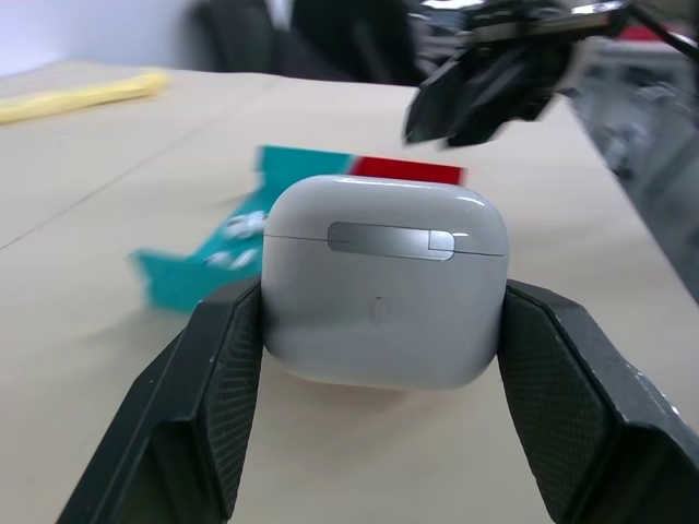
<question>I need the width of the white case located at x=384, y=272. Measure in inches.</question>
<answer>2.1 inches</answer>
